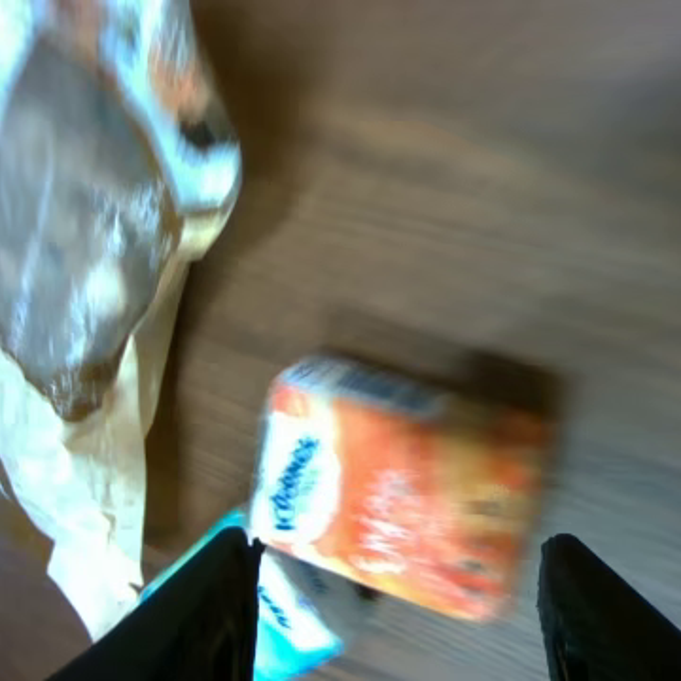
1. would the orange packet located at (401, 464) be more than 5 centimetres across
yep
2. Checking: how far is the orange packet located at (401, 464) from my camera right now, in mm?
153 millimetres
